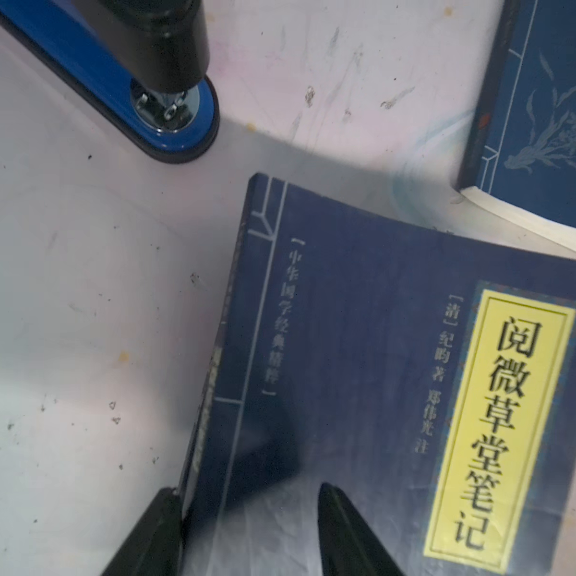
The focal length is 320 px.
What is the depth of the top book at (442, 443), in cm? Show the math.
True span ≈ 11.6 cm
Edge pixels: (204, 380), (572, 478)
Apparent span = √((572 - 204)² + (478 - 380)²) = 381 px
Distance = focal length × true span / apparent span = 320 × 11.6 / 381 = 9.7 cm
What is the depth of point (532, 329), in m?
0.098
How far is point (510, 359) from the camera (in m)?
0.099
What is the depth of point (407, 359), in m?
0.099
